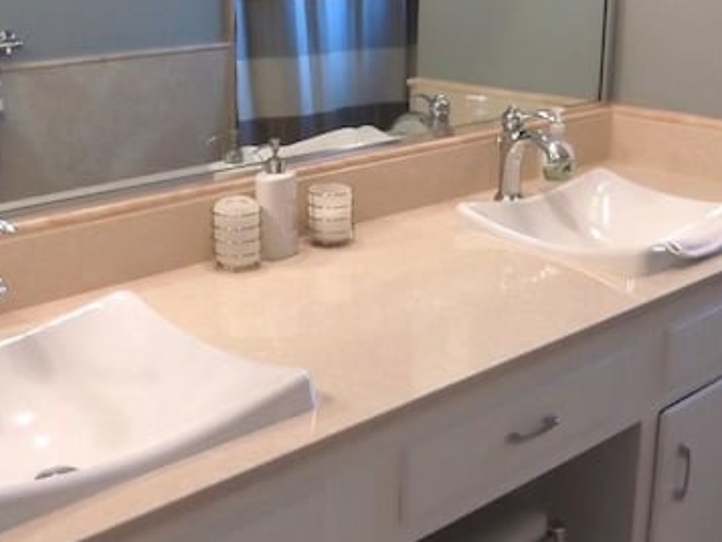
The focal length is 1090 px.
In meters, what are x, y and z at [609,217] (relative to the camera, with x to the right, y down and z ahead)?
(0.48, -0.11, 2.15)

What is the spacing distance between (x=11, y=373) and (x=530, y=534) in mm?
772

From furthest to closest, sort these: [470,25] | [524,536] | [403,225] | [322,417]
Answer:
[470,25] → [403,225] → [524,536] → [322,417]

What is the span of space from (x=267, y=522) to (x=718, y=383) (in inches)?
38.8

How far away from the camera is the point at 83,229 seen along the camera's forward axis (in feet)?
5.09

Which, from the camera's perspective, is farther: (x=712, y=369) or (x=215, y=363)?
(x=712, y=369)

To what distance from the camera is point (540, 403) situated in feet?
4.81

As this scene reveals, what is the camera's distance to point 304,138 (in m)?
1.94

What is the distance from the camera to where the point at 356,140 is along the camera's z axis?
201 centimetres

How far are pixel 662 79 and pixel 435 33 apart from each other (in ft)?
1.64

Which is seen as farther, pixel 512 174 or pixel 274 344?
pixel 512 174

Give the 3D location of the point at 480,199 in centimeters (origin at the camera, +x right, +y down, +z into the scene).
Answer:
(23, -14, 211)

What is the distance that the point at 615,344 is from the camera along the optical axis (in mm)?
1578

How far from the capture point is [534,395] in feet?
4.76

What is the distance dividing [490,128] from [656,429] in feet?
2.42

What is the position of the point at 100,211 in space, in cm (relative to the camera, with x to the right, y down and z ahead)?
(-38, -9, 157)

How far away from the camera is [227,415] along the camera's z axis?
3.68ft

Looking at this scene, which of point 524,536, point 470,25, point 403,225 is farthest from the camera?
point 470,25

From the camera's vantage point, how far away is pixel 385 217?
1.98m

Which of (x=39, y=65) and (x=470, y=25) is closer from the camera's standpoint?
(x=39, y=65)

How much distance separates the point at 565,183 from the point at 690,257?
44cm

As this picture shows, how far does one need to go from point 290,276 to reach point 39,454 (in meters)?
0.53

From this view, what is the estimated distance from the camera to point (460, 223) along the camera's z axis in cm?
194
